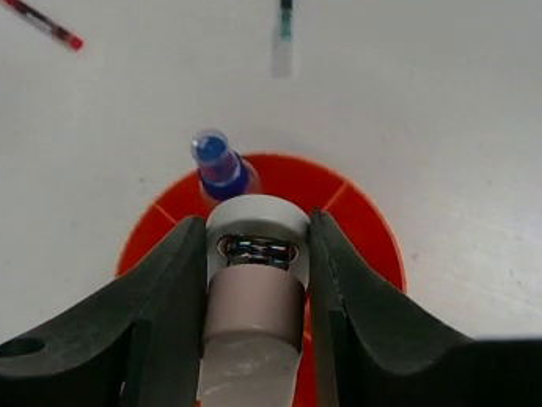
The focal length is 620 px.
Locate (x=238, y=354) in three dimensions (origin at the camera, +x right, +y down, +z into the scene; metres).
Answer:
(-0.007, 0.032, 0.136)

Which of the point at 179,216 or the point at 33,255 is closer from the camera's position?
the point at 179,216

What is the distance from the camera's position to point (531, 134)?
1.373 ft

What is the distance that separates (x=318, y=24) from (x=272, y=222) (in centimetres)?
36.0

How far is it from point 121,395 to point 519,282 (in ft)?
1.185

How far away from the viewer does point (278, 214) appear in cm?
14.4

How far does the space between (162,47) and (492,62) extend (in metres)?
0.251

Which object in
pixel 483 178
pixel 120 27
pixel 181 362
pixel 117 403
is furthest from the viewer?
pixel 120 27

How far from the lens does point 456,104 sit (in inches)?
17.06

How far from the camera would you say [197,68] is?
47.2cm

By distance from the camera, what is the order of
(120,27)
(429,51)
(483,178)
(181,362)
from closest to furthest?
(181,362) < (483,178) < (429,51) < (120,27)

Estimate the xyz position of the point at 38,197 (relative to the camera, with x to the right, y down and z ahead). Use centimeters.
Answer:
(-16.8, -0.5, 45.3)

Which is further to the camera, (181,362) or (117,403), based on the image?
(181,362)

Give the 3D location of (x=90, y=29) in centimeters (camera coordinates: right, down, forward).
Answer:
(-14.8, -14.2, 49.8)

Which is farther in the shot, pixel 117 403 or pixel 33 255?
pixel 33 255

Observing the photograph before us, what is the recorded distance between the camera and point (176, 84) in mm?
470

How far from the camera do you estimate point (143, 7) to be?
1.637ft

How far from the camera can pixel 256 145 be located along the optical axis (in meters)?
0.444

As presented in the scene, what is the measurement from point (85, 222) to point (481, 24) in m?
0.324

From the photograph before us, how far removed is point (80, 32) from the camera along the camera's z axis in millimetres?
499

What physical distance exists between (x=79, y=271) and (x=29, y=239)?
4.7cm

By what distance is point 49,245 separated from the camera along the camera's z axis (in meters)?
0.439

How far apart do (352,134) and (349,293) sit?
13.77 inches
